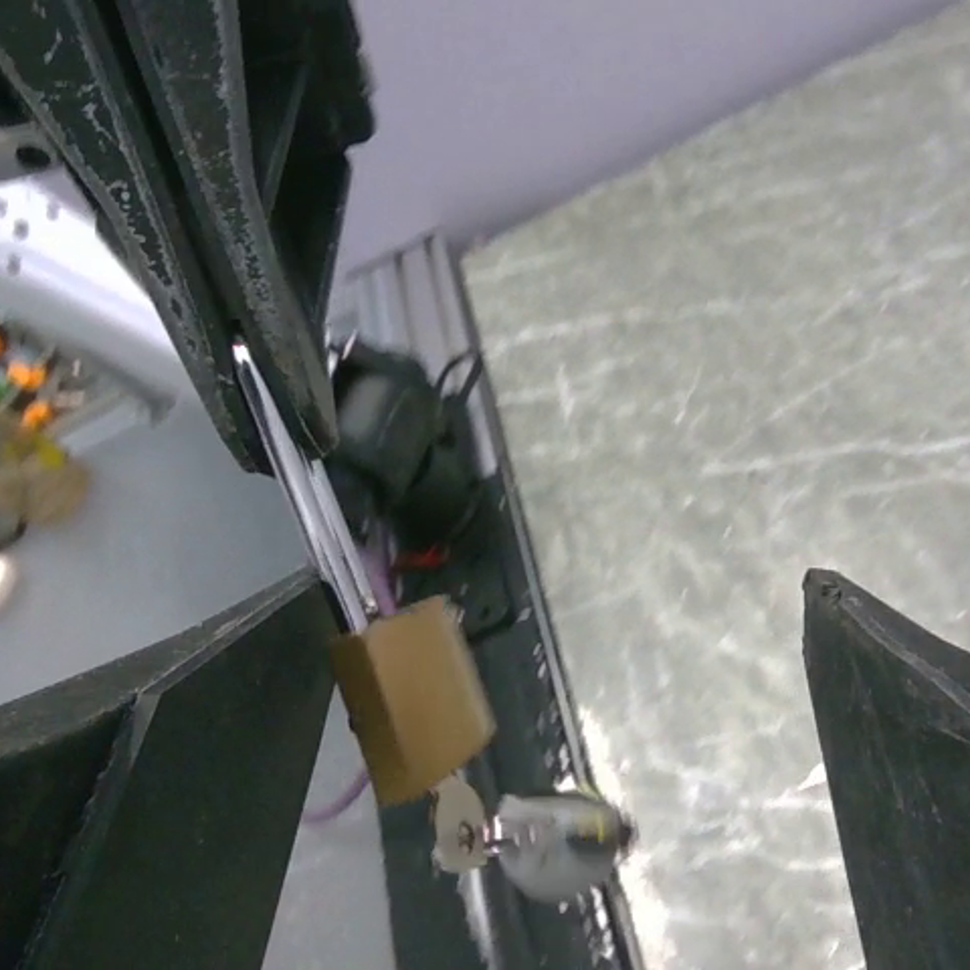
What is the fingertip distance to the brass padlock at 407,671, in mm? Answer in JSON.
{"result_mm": 30}

